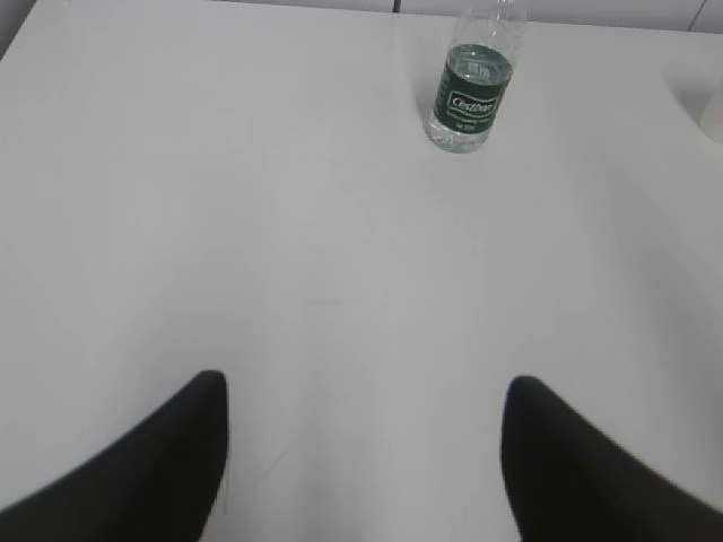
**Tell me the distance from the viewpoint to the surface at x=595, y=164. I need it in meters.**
0.530 m

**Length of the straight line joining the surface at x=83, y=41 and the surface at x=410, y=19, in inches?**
14.3 in

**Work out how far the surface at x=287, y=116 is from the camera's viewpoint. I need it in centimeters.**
53.6 cm

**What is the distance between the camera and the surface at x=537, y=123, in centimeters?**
56.3 cm

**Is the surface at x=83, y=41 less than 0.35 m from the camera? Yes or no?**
no

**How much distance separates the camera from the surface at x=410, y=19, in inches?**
26.3 in

